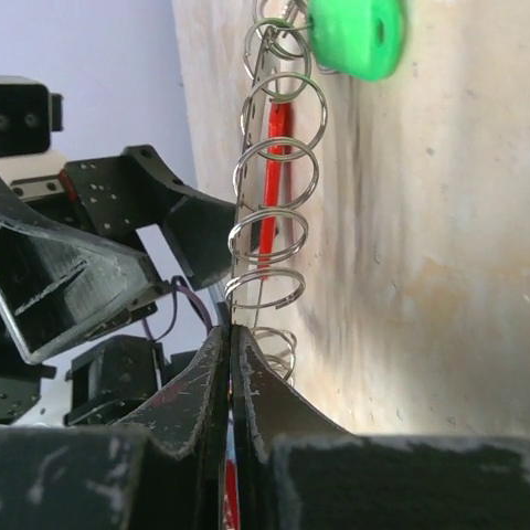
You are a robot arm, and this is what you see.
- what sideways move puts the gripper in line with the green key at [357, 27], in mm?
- Right by 31 mm.
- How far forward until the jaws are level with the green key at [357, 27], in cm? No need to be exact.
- 4 cm.
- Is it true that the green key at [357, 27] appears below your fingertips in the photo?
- No.
